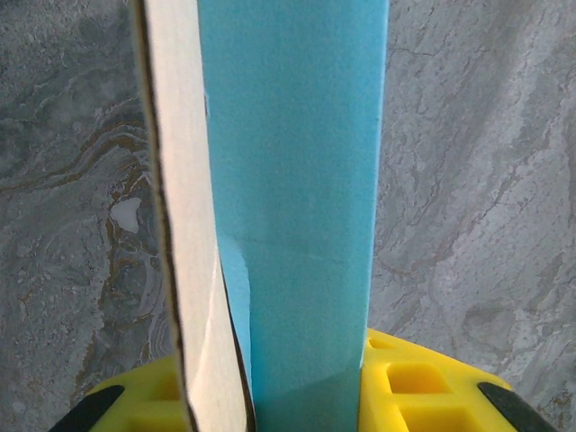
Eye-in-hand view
The Euclidean distance from the surface at (76, 298) to the surface at (30, 152) measures 93 mm.
From the camera, the surface at (76, 298) is more distant than the surface at (544, 35) by 63 mm.
The distance between the camera and the surface at (30, 152) comes out to 199 mm.
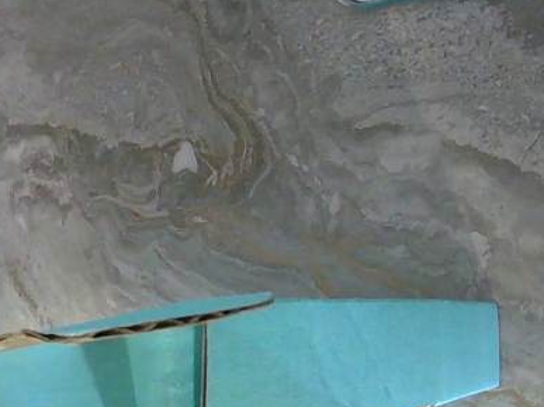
The Euclidean distance from the surface at (79, 303) to the surface at (180, 263) measures 106 mm.
From the camera, the surface at (404, 201) is more distant than the surface at (187, 354) by 103 mm.
The distance between the camera and the surface at (97, 397) comes out to 110 mm.
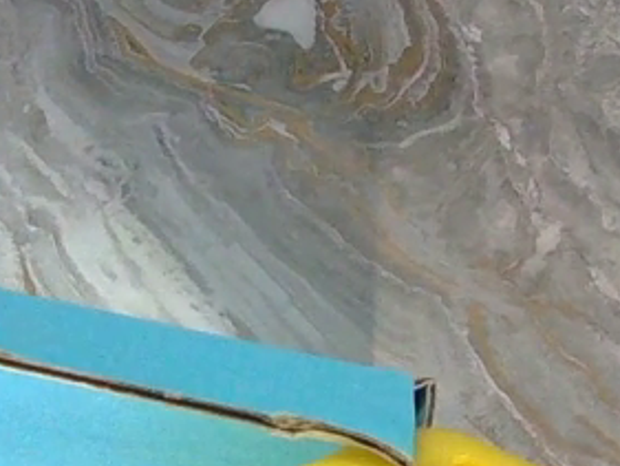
The Euclidean distance from the surface at (166, 157) to the surface at (281, 217) measures 42 mm.
The distance between the camera and the surface at (166, 157) comes out to 266 mm.
